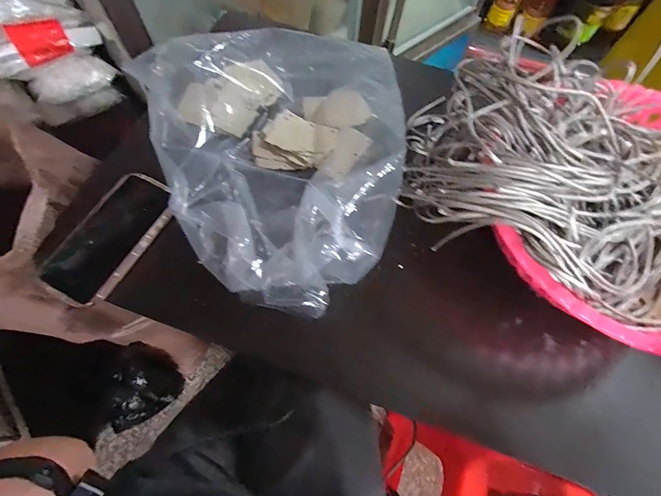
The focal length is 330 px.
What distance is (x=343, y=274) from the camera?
0.367m

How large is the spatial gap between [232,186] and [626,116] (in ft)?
1.544

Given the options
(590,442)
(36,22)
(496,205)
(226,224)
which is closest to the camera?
(496,205)

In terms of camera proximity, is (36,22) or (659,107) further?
(36,22)

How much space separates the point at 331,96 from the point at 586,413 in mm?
524

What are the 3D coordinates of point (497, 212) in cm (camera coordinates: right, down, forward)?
(15.3, -3.3, 30.4)

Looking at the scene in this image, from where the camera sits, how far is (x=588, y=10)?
51.97 inches

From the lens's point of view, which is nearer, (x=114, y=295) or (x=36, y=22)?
(x=114, y=295)

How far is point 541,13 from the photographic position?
144.1cm

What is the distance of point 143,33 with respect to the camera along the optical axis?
55.5 cm

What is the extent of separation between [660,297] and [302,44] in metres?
0.547

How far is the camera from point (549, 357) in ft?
1.216

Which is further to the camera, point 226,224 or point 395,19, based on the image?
point 395,19

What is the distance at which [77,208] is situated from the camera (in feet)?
1.501

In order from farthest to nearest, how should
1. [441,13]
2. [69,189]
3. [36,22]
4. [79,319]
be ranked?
[441,13] > [36,22] > [79,319] > [69,189]

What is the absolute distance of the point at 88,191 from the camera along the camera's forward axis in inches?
18.32

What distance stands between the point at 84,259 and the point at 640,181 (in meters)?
0.621

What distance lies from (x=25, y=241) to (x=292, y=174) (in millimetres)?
304

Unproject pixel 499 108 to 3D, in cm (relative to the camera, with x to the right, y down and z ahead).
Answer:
(17.3, -14.3, 33.7)

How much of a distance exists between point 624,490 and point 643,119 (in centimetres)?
42.4

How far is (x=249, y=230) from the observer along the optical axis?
1.167 ft

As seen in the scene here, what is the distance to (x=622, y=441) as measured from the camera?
15.09 inches

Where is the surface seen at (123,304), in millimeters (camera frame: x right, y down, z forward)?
(-232, 62, 381)
